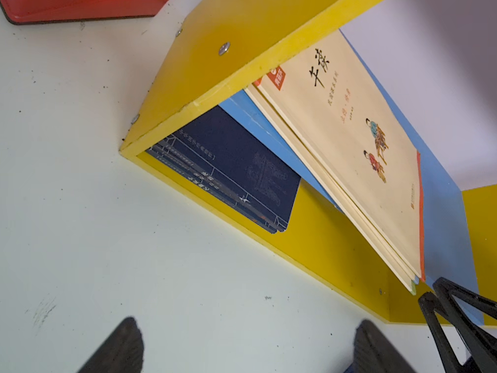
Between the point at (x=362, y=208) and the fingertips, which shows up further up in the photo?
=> The point at (x=362, y=208) is further up in the photo.
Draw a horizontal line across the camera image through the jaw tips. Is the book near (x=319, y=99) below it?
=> No.
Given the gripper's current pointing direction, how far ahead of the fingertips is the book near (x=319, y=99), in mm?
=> The fingertips would draw even with the book near (x=319, y=99) after a forward move of 216 millimeters.
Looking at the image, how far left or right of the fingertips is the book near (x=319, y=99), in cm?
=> With respect to the gripper tips, the lateral displacement of the book near (x=319, y=99) is 6.4 centimeters to the right.
